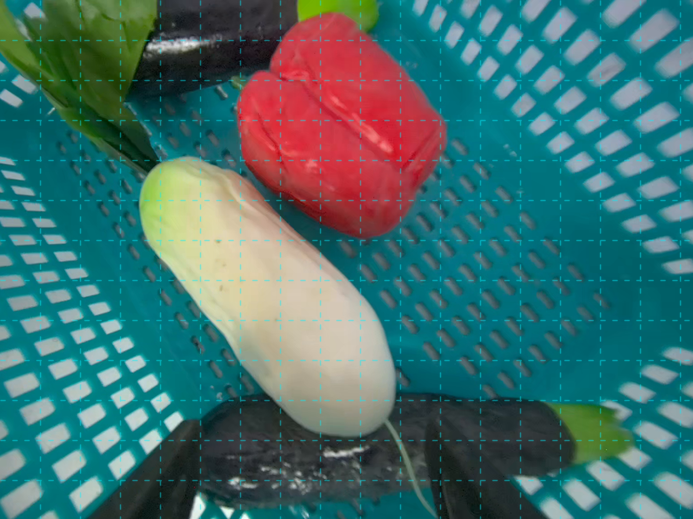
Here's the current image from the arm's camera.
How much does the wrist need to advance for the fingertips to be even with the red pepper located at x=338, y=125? 4.6 centimetres
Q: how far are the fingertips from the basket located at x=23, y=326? 11.6 centimetres
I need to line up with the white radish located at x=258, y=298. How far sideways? 1.7 centimetres left
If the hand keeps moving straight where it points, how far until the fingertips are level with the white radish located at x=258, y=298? 2.8 centimetres
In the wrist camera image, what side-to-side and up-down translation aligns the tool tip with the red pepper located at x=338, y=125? 1.1 centimetres right, then 8.0 centimetres up
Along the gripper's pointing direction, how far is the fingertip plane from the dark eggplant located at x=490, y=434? 0.9 centimetres
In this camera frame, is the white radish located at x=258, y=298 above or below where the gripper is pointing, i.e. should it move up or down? up
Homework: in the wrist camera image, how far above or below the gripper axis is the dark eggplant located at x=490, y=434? 1.4 centimetres down
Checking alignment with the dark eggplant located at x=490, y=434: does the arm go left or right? right
